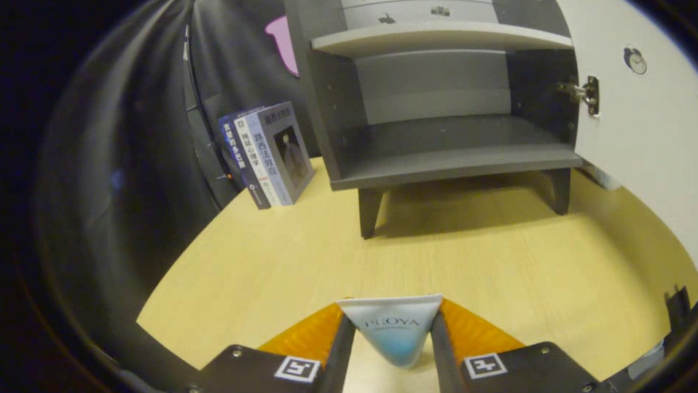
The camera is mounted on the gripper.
lens-to-tube seen at x=393, y=332 distance	0.11m.
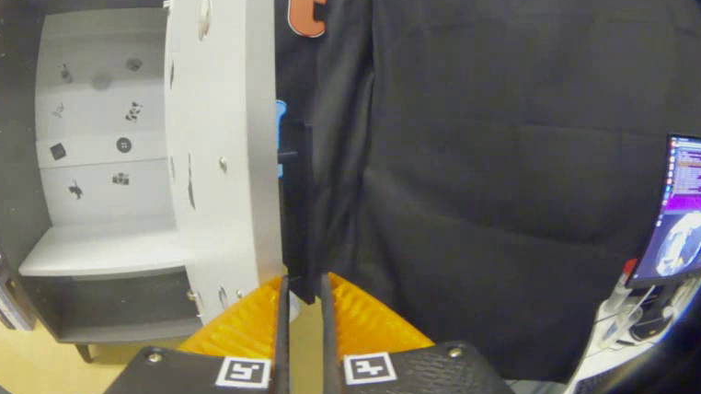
lens-to-spot at x=163, y=243 distance	0.49m.
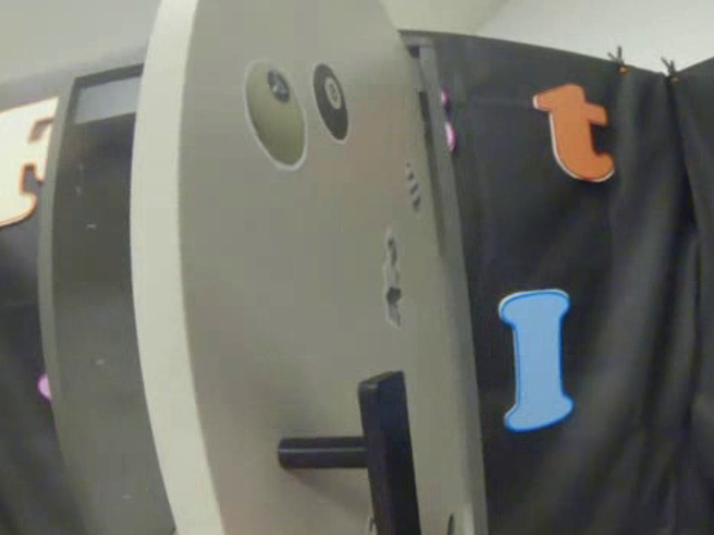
lens-to-spot at x=674, y=485 distance	0.97m.
